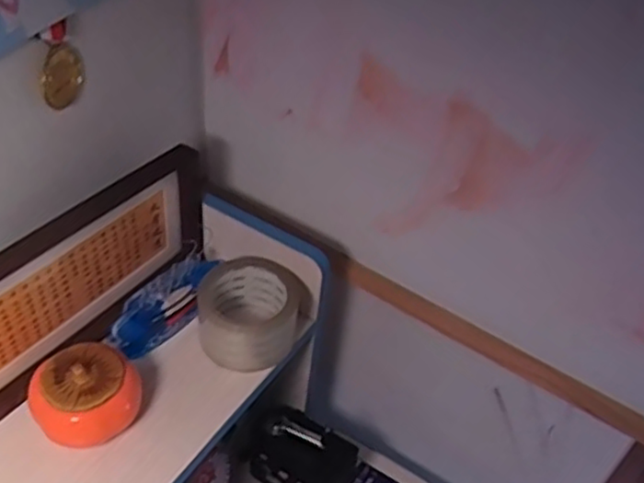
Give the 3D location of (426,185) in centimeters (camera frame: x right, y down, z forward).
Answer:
(9.7, -5.2, 64.5)

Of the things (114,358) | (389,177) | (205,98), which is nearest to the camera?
(114,358)

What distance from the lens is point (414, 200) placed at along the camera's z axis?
664 mm

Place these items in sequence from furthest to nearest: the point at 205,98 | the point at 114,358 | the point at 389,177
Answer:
the point at 205,98, the point at 389,177, the point at 114,358

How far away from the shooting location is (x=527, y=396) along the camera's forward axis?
740 millimetres

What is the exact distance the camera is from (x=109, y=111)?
25.17 inches

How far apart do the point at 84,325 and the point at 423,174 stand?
35.4 centimetres

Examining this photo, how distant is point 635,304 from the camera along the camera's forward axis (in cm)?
60.1

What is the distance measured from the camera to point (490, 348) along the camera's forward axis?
70.8cm

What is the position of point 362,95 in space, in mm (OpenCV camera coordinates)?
(37, -133, 629)

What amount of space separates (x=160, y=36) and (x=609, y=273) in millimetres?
459

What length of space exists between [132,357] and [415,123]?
0.345 meters

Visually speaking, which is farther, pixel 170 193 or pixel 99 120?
pixel 170 193

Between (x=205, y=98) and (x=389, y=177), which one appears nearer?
(x=389, y=177)

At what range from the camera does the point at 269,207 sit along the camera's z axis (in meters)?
0.792

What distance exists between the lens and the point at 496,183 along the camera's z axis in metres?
0.597

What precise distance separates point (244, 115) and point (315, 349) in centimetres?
26.6

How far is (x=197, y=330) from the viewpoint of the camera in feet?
2.280

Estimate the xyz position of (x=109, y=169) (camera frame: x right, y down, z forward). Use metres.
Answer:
(-0.204, -0.069, 0.666)

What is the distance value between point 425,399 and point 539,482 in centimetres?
16.1

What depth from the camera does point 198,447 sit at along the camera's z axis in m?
0.616

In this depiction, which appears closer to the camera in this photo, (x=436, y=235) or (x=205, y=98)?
(x=436, y=235)

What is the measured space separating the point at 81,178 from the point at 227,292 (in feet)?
0.588
